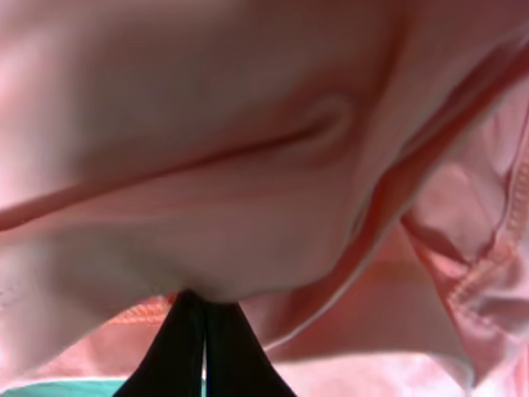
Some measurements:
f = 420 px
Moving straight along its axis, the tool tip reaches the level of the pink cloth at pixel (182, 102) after 2.3 centimetres.
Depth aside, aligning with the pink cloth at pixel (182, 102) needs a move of 0.5 centimetres left and 4.3 centimetres up.
